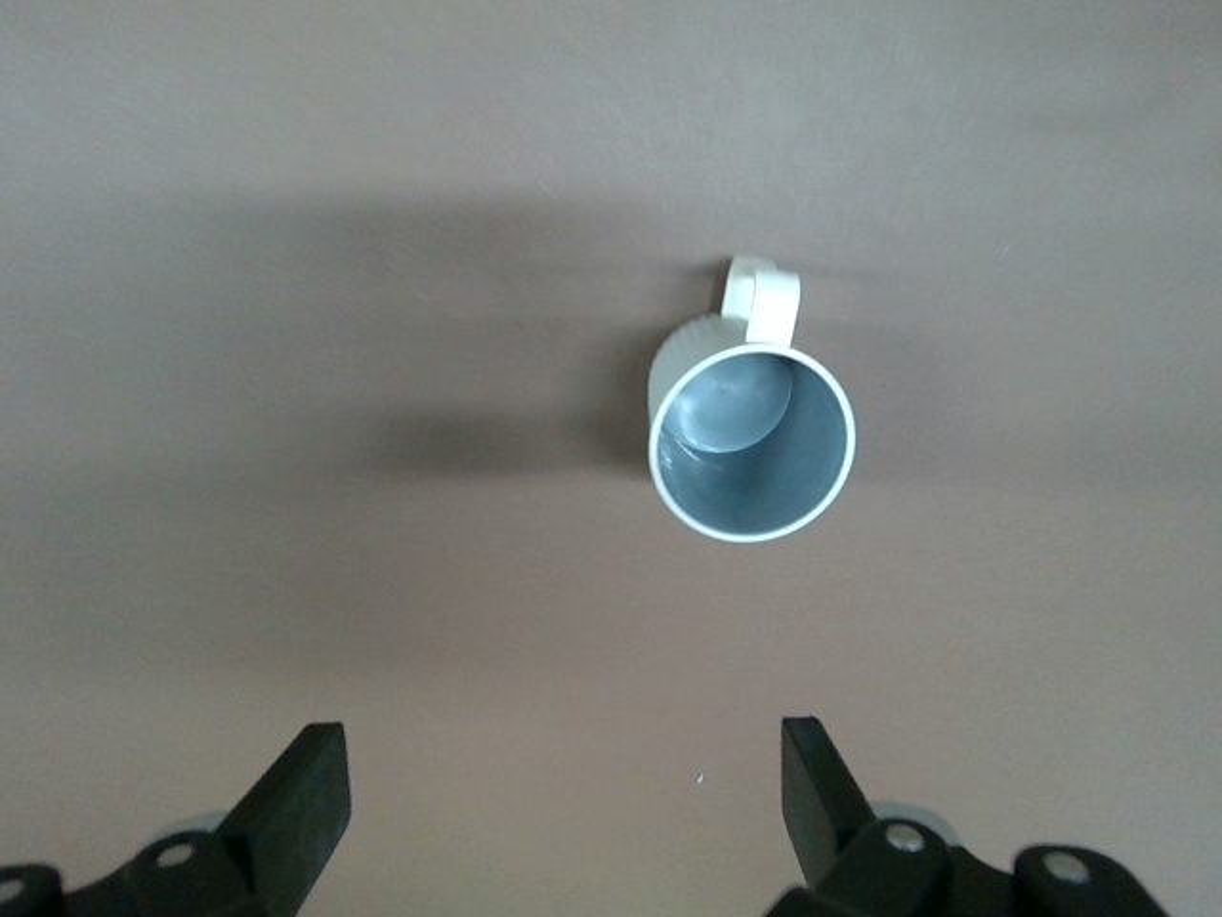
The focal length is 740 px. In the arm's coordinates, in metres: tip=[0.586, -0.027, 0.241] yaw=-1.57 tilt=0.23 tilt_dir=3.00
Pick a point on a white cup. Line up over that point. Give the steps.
White cup: pixel (753, 434)
Where the gripper would land: (605, 411)
Offset right in the image ≈ 0.081 m
Offset up in the image ≈ -0.013 m
Image right, in the arm's axes = (cos(yaw), sin(yaw)) = (cos(-1.57), sin(-1.57)) = (0.001, -1.000)
Image up, in the arm's axes = (-sin(yaw), cos(yaw)) = (1.000, 0.001)
Move = offset right * image right + offset up * image up = 0.081 * (0.001, -1.000) + (-0.013) * (1.000, 0.001) = (-0.013, -0.081) m
Goal = tip + move = (0.586, -0.027) + (-0.013, -0.081) = (0.573, -0.108) m
Distance to move = sqrt((-0.013)^2 + (-0.081)^2) = 0.082 m
Lined up to begin with (within 0.02 m)? 0.082 >= 0.02, so no
